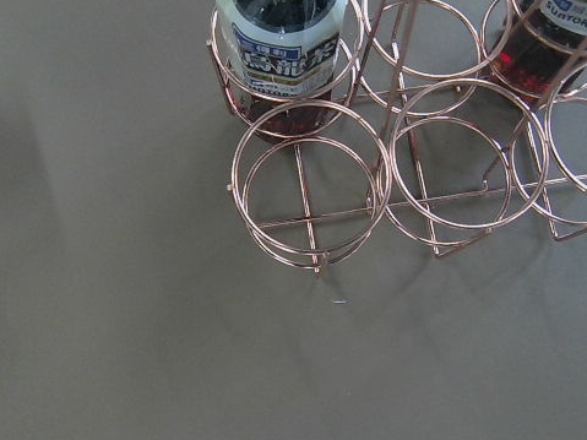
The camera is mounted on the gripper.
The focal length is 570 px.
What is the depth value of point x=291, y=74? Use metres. 0.290 m
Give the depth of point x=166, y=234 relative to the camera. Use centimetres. 41.8 cm
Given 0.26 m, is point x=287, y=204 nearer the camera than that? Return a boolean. false
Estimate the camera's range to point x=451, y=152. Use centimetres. 42.9 cm
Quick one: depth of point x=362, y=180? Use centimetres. 42.5 cm
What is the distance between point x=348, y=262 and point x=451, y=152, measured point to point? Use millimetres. 115 mm
